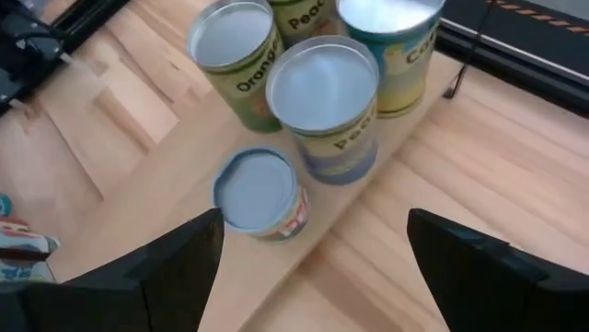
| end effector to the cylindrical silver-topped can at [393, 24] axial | 10.6 cm |
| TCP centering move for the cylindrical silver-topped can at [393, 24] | right: 5.2 cm, up: 7.4 cm |
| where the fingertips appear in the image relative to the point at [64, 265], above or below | above |
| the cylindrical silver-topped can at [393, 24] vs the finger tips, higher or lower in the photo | higher |
